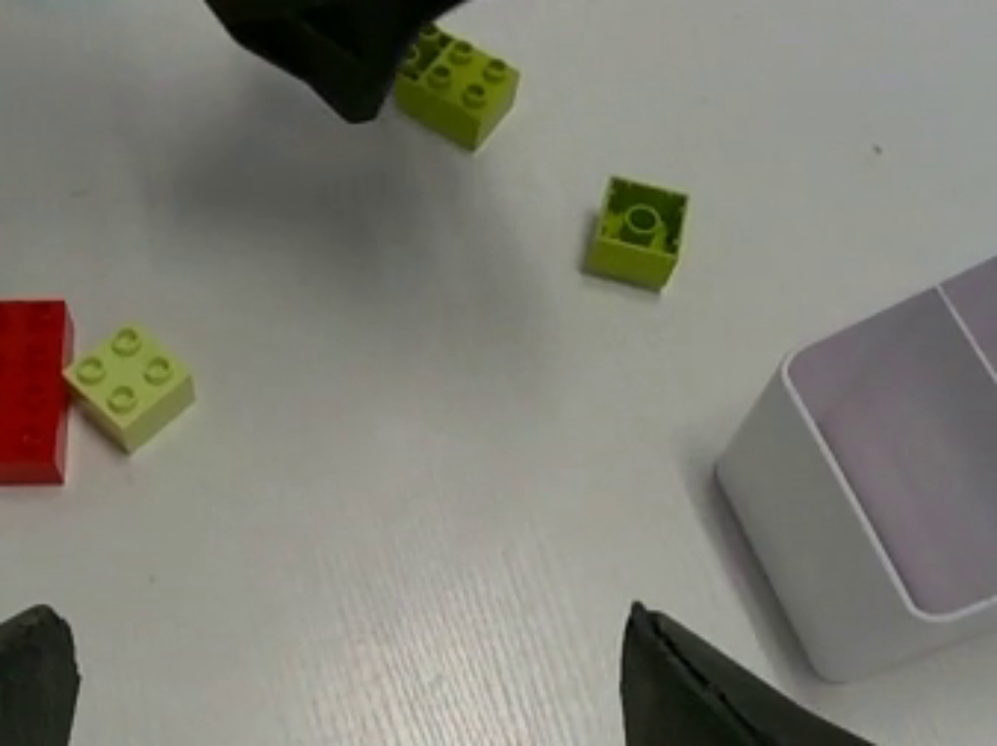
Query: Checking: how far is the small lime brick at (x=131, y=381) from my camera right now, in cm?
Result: Its depth is about 39.5 centimetres.
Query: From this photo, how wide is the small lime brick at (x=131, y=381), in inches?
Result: roughly 1.4 inches
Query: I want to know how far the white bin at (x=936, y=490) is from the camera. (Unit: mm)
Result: About 374 millimetres from the camera.
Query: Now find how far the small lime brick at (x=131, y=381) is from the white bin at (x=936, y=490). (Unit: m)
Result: About 0.270 metres apart.
